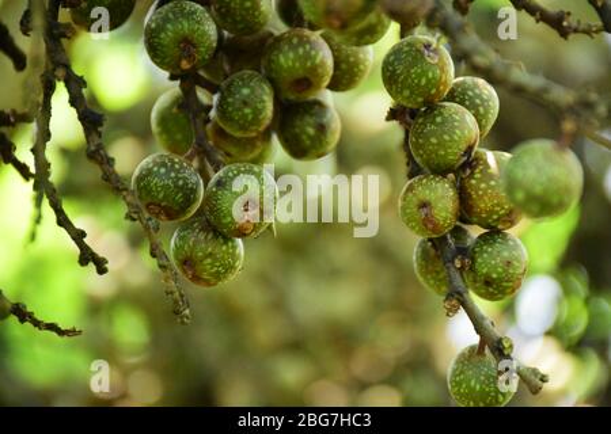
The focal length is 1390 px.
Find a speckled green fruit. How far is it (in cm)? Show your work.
Pixel: (543, 178)
Opposite edges: (511, 160), (579, 198)
Span in the image = √((579 - 511)² + (198 - 160)²) = 78 px
Actual span ≈ 2.6 cm
Distance = focal length · actual span / span in the image = 1390 · 2.6 / 78 = 46.3 cm
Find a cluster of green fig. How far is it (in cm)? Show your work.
Pixel: (470, 190)
Opposite edges: (437, 41), (505, 402)
Span in the image = √((505 - 437)² + (402 - 41)²) = 367 px
Actual span ≈ 15.1 cm
Distance = focal length · actual span / span in the image = 1390 · 15.1 / 367 = 57.2 cm
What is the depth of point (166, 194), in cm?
59.0
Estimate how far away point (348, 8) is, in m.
0.472
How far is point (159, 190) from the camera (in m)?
0.591
